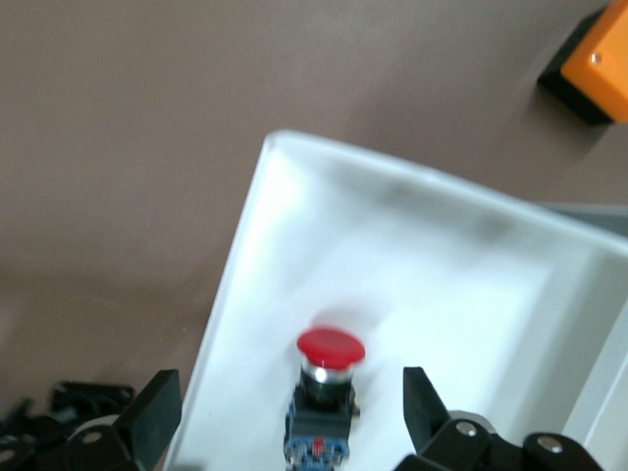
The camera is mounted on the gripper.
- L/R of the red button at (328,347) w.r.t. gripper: right
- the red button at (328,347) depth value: 0.20 m
